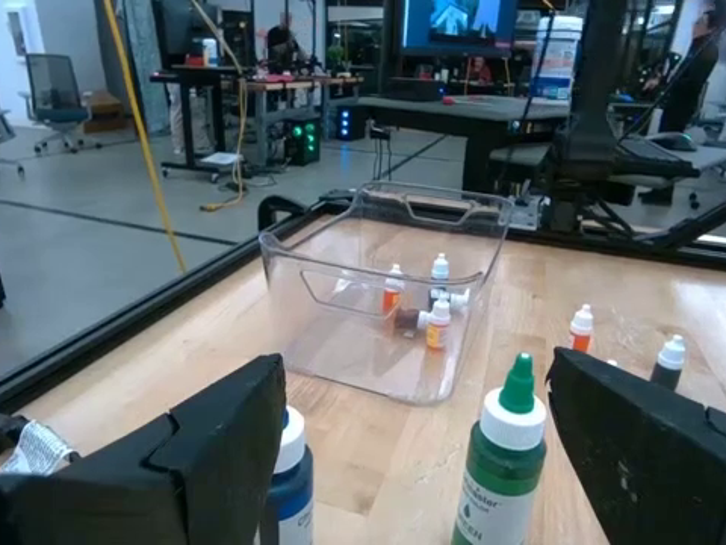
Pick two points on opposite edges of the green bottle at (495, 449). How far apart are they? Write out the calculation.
Actual span ≈ 3.2 cm
Edges: (469, 445), (543, 458)
Span in the image = √((543 - 469)² + (458 - 445)²) = 75 px
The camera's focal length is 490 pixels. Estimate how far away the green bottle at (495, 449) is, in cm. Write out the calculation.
Distance from the camera = focal length × actual span / span in the image = 490 × 3.2 / 75 = 20.9 cm
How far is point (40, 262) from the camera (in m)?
2.453
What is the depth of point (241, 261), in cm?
59.5
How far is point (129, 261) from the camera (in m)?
2.509
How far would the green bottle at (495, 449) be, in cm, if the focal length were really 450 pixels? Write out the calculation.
Distance from the camera = focal length × actual span / span in the image = 450 × 3.2 / 75 = 19.2 cm
